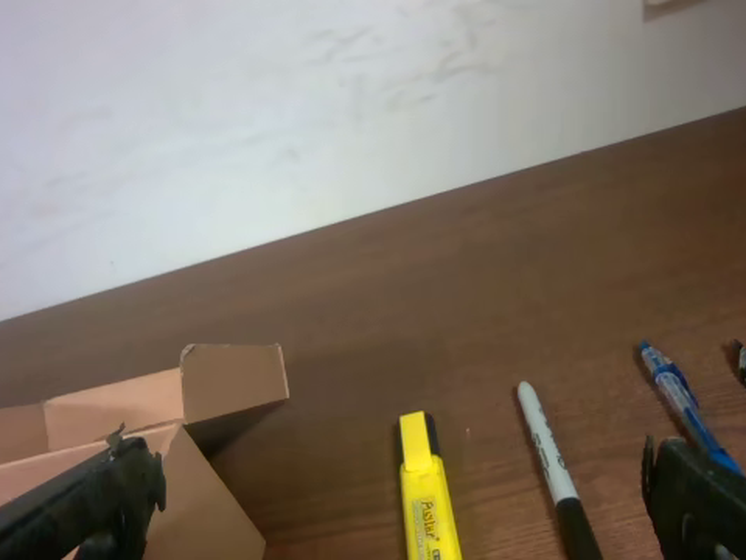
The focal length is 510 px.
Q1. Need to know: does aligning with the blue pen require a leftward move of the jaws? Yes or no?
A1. no

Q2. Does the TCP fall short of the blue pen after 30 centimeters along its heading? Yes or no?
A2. no

